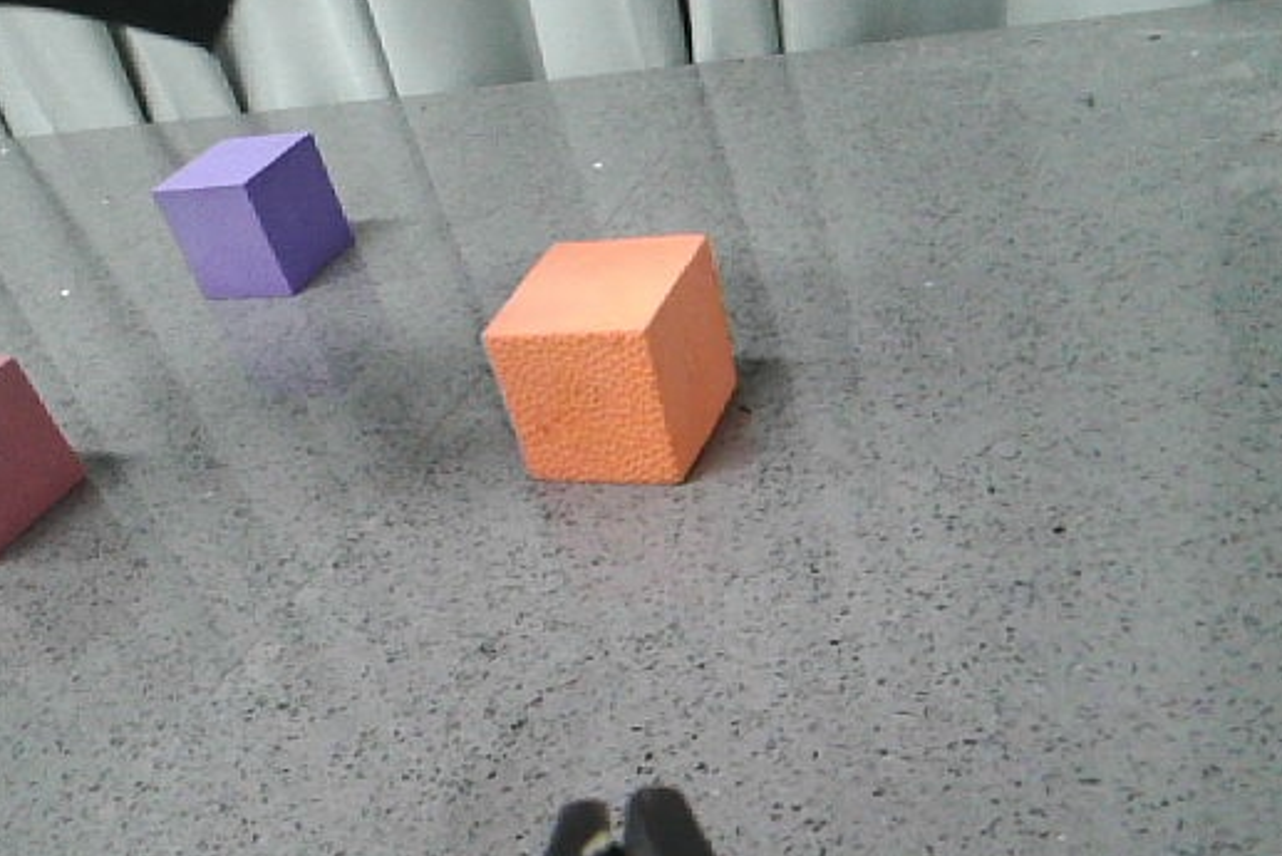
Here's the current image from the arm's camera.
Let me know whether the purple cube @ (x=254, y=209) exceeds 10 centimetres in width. no
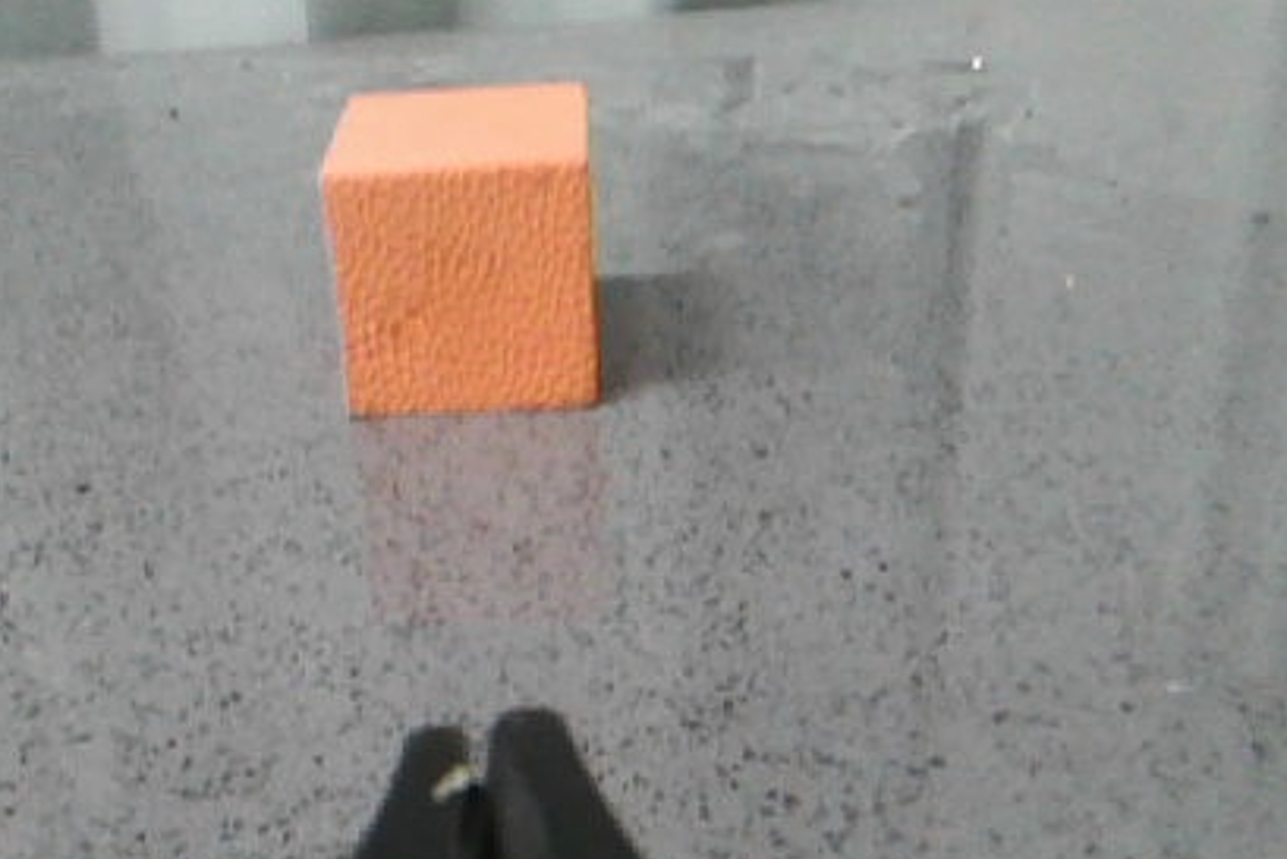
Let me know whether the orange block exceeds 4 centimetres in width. yes
